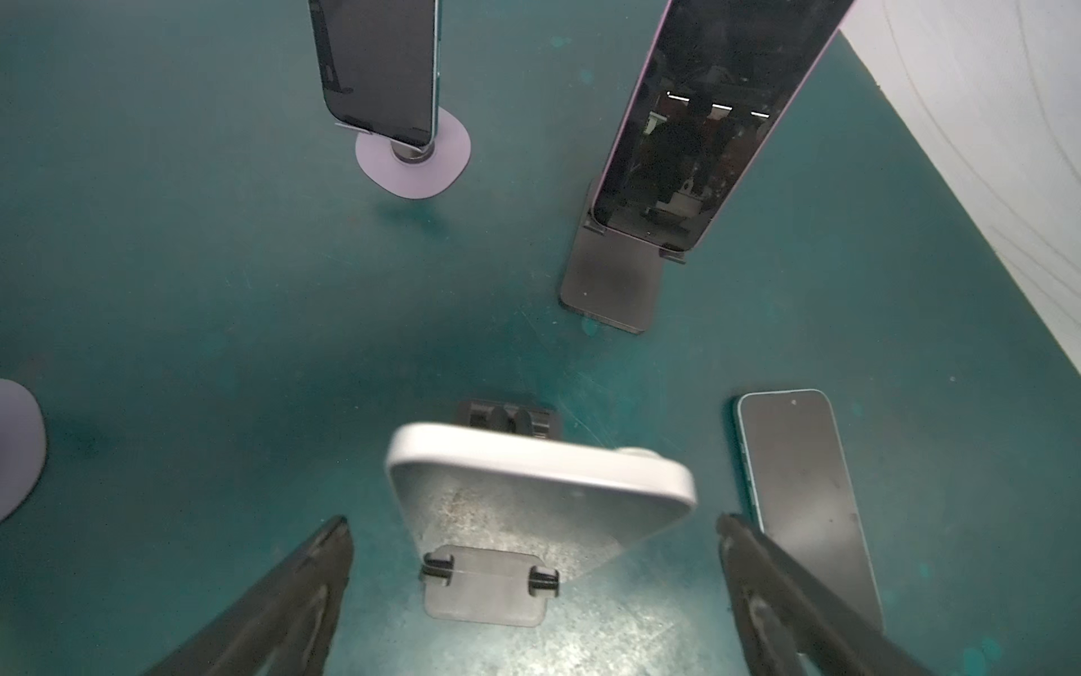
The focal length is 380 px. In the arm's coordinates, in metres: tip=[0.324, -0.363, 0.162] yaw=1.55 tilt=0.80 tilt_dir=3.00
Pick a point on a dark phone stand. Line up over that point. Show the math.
Dark phone stand: pixel (610, 289)
Where the gripper would land: (499, 494)
Error right in the picture ≈ 0.077 m
Error up in the picture ≈ 0.130 m
Picture right, in the arm's axes = (cos(yaw), sin(yaw)) = (cos(1.55), sin(1.55)) = (0.021, 1.000)
Picture up, in the arm's axes = (-sin(yaw), cos(yaw)) = (-1.000, 0.021)
Move = error right * picture right + error up * picture up = 0.077 * (0.021, 1.000) + 0.130 * (-1.000, 0.021) = (-0.128, 0.080) m
Goal = tip + move = (0.324, -0.363) + (-0.128, 0.080) = (0.196, -0.283) m
Length of the move = sqrt((-0.128)^2 + 0.080^2) = 0.151 m
Lined up before moving (within 0.02 m)? 0.151 >= 0.02, so no
